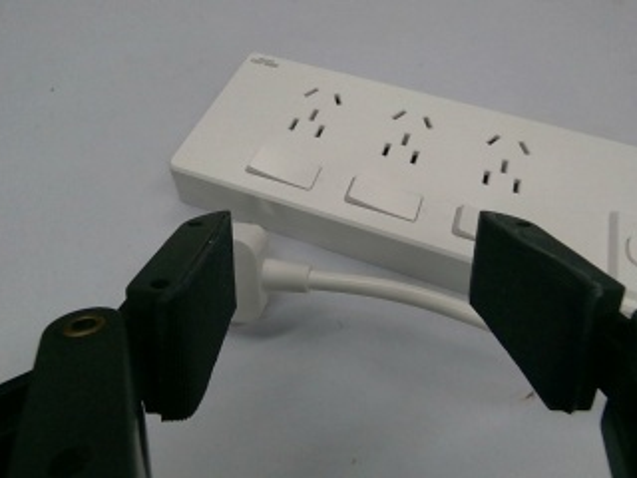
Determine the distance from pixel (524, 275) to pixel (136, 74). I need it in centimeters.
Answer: Close to 25.2 centimeters.
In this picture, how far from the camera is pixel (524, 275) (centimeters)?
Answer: Roughly 8.7 centimeters.
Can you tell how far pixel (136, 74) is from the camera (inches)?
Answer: Estimated at 10.2 inches.
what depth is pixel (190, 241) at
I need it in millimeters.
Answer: About 90 millimeters from the camera.
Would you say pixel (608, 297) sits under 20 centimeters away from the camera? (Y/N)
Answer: Y
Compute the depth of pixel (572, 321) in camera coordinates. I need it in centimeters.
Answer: Around 7.5 centimeters.
